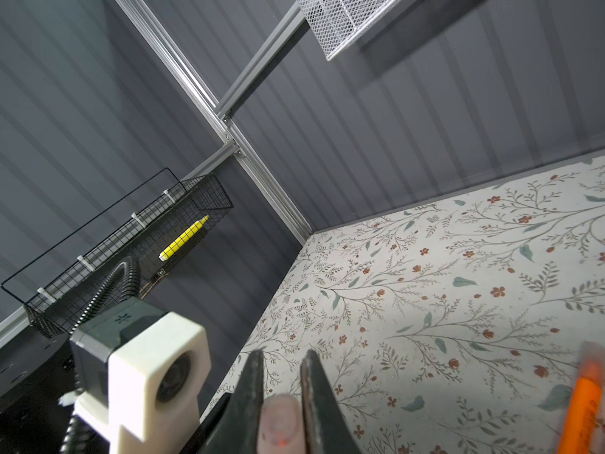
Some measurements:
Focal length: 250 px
From where the picture was taken, the spot at pixel column 350, row 93 is about 22in away.
From where the picture was taken, the spot at pixel column 452, row 75 is about 18in away.
From where the picture was taken, the spot at pixel column 132, row 42 is about 25in away.
From where the picture was taken, the spot at pixel column 87, row 98 is about 21in away.
From where the picture was taken, the spot at pixel column 448, row 41 is about 17in away.
From where the picture was taken, the spot at pixel column 566, row 30 is about 15in away.
